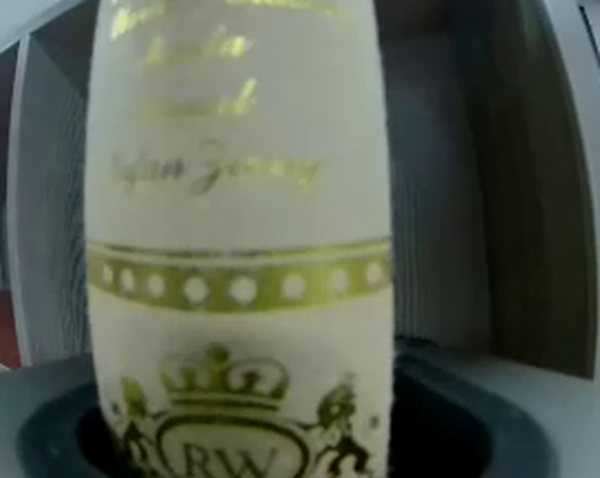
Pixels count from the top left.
**Question:** Find the distance between pixel (87, 3) and the camera.
**Answer:** 133mm.

**Question:** checking depth order, pixel (468, 250) or pixel (526, 280) nearer the camera?
**Answer:** Pixel (526, 280).

**Question:** How far away from the viewer does pixel (552, 269) sit?
**Answer:** 114mm.

**Question:** the depth at pixel (530, 274)?
**Answer:** 138mm.

